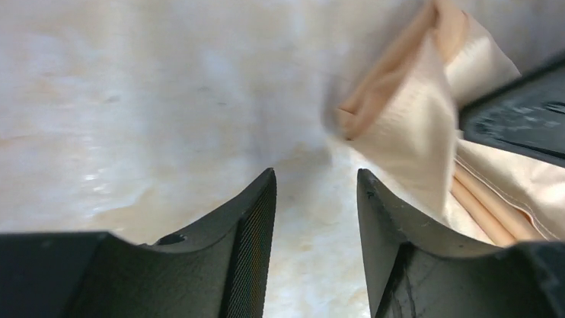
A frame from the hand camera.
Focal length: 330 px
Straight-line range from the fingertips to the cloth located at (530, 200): 12.9 centimetres.
